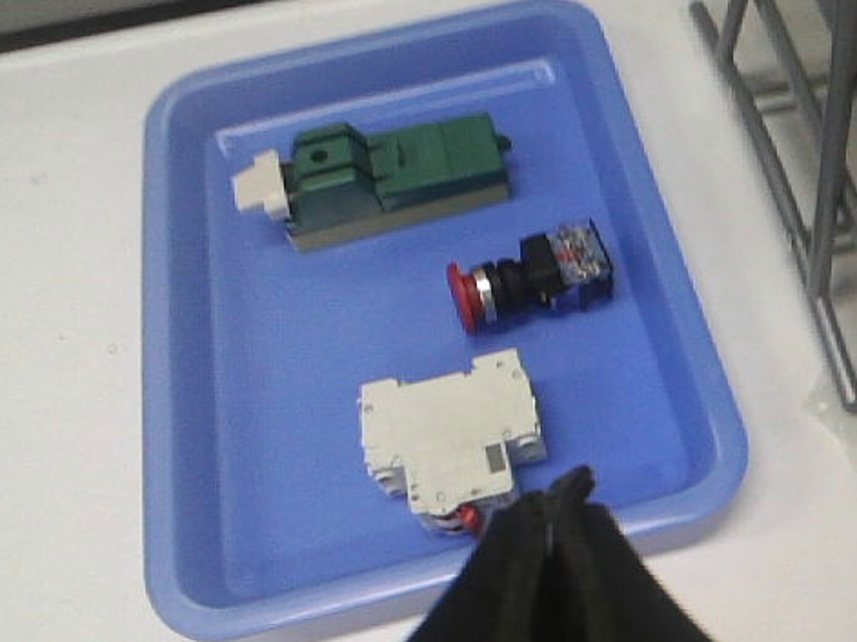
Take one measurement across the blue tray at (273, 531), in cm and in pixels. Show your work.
True size ≈ 25.8 cm
Opposite edges: (145, 371), (677, 249)
Size in the image = √((677 − 145)² + (371 − 249)²) = 546 px
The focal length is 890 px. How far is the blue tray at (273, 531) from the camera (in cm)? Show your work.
Depth = focal length × true size / size in the image = 890 × 25.8 / 546 = 42.1 cm
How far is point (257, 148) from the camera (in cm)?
51.2
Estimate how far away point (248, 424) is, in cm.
43.3
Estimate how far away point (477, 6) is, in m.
0.551
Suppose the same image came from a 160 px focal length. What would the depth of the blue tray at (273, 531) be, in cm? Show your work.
Depth = focal length × true size / size in the image = 160 × 25.8 / 546 = 7.6 cm
